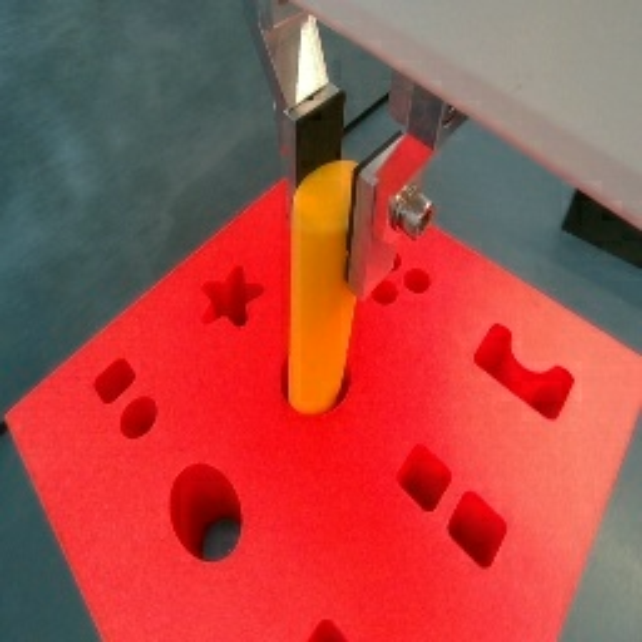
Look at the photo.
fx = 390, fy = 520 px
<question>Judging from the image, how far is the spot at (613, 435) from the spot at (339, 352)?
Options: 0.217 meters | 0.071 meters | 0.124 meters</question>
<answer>0.124 meters</answer>
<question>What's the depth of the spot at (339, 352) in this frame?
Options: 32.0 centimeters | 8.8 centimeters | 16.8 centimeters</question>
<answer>16.8 centimeters</answer>
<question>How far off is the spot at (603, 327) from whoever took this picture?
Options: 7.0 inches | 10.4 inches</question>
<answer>10.4 inches</answer>
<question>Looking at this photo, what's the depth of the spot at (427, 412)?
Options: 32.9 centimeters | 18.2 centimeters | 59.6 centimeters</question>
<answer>18.2 centimeters</answer>
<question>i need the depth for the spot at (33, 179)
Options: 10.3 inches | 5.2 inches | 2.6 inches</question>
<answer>10.3 inches</answer>
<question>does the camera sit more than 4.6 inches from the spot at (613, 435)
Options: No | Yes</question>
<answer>Yes</answer>
